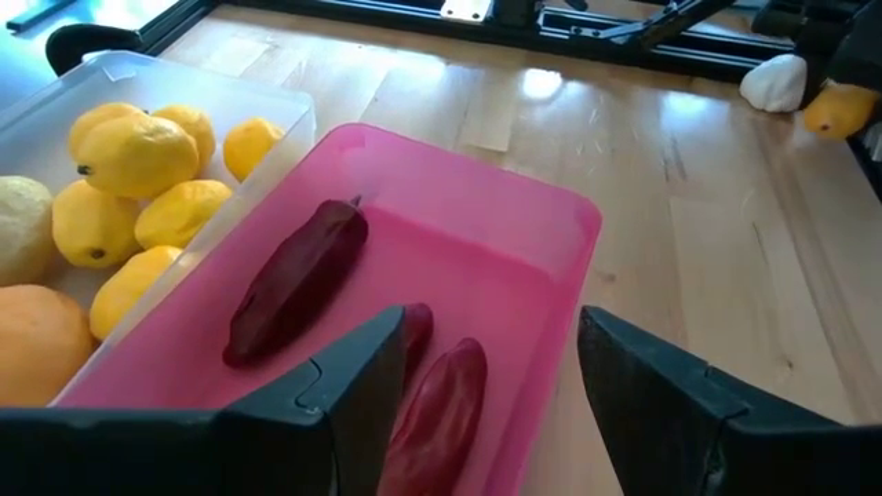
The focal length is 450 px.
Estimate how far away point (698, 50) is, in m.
0.500
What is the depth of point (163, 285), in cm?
22.1
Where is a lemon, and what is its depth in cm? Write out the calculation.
Pixel: (93, 215)
Edge pixels: (95, 189), (95, 267)
Span in pixels = 267 - 189 = 78 px
Physical span ~ 4.9 cm
Depth = focal length * physical span / span in pixels = 450 * 4.9 / 78 = 28.3 cm
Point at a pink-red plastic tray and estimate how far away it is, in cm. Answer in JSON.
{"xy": [478, 248], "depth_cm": 32.6}
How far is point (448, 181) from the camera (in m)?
0.303
